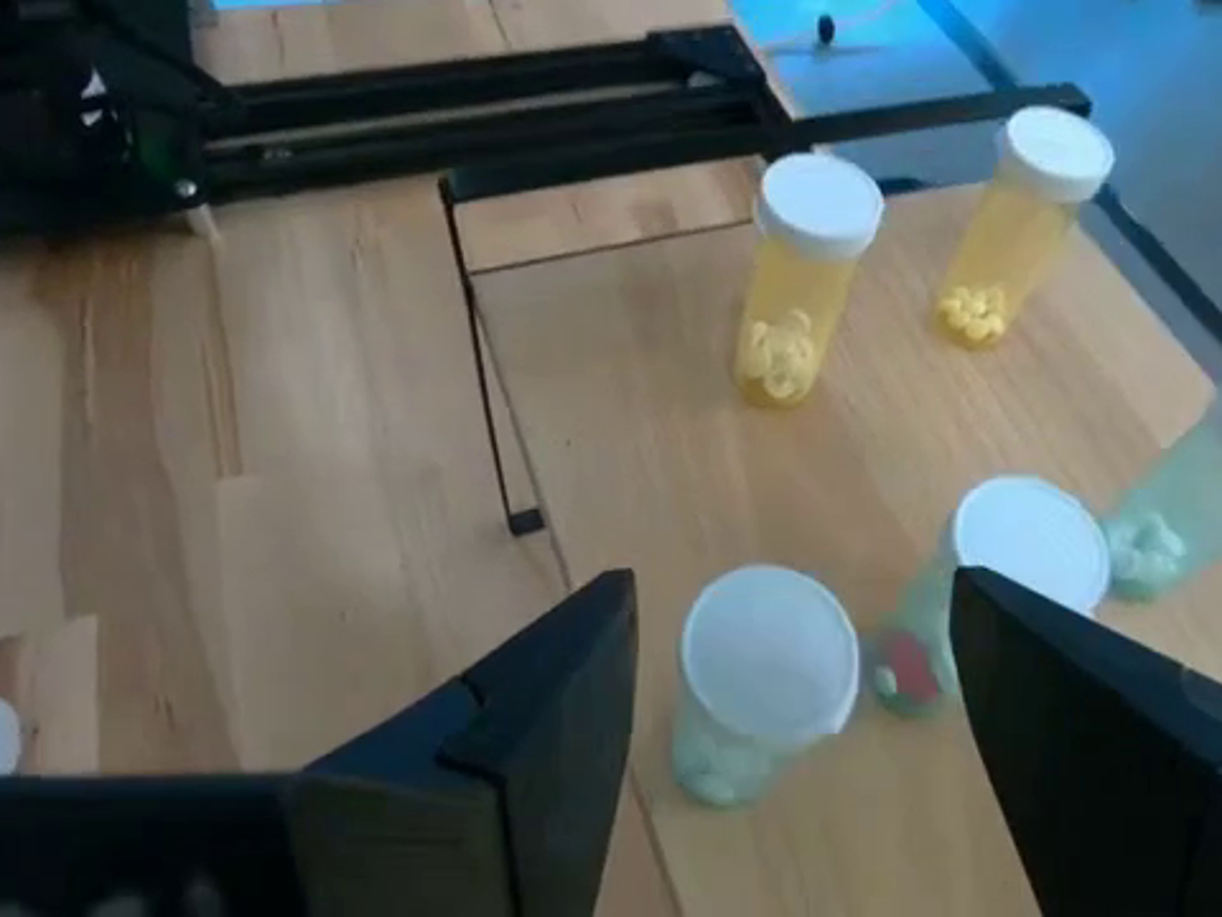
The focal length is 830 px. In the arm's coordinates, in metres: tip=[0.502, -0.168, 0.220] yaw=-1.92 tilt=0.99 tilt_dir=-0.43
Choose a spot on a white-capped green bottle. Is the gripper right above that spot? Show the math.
White-capped green bottle: at (752, 683)
Where the gripper would land: (792, 637)
Gap right in the image ≈ -0.006 m
Gap up in the image ≈ -0.006 m
Image right, in the arm's axes = (cos(yaw), sin(yaw)) = (cos(-1.92), sin(-1.92)) = (-0.342, -0.940)
Image up, in the arm's axes = (-sin(yaw), cos(yaw)) = (0.940, -0.342)
Move = gap right × image right + gap up × image up = -0.006 × (-0.342, -0.940) + (-0.006) × (0.940, -0.342) = (-0.004, 0.008) m
Target = tip + move = (0.502, -0.168) + (-0.004, 0.008) = (0.498, -0.160) m
Distance to move = √((-0.004)² + 0.008²) = 0.009 m
Lined up (within 0.02 m)? 0.009 < 0.02, so yes
